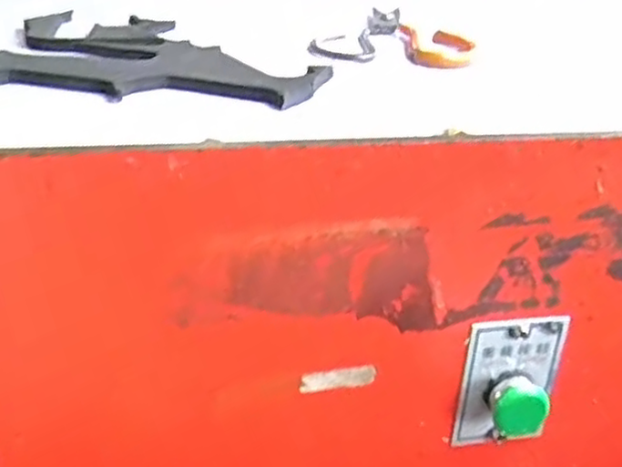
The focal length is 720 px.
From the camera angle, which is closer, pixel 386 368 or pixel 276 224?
pixel 276 224

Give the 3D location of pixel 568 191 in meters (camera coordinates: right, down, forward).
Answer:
(0.134, -0.022, 0.378)

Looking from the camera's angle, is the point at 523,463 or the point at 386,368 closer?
the point at 386,368

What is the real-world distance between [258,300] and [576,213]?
6.89 inches

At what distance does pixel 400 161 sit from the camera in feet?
1.146

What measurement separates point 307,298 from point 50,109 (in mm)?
173

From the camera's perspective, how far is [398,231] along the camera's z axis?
368 mm

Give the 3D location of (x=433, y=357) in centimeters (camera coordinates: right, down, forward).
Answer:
(7.0, 7.1, 41.2)

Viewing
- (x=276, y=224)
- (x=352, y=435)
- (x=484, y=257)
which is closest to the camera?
(x=276, y=224)

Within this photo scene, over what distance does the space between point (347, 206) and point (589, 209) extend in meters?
0.133

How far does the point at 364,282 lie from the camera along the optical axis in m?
0.379

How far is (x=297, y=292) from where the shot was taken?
375mm

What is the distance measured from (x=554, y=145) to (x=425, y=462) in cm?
21.3

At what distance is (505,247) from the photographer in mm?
388

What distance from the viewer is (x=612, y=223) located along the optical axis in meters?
0.391

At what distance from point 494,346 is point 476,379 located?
2.5 cm

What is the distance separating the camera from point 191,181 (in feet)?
1.089

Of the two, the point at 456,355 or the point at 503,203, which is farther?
the point at 456,355

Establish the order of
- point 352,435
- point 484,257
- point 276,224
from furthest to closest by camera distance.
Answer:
point 352,435 > point 484,257 > point 276,224

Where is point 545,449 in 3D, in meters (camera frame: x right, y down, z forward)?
(0.152, 0.140, 0.469)

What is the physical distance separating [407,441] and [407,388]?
0.041 m

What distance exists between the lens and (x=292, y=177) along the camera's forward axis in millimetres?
343

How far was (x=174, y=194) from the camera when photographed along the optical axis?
13.20 inches
